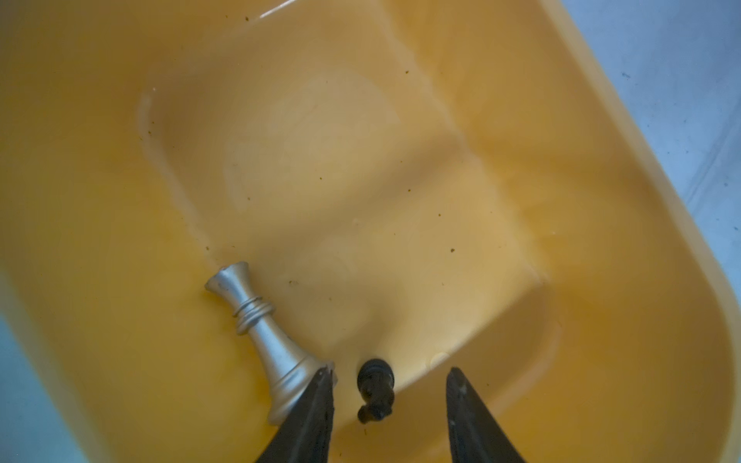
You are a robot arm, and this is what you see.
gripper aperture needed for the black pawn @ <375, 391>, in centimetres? About 1.5 cm.
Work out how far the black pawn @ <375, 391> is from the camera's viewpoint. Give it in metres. The black pawn @ <375, 391> sits about 0.110 m away.
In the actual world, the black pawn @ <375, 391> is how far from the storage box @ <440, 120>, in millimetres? About 120 mm, straight-line.
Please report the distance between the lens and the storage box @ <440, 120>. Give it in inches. Somewhere near 5.1 in.
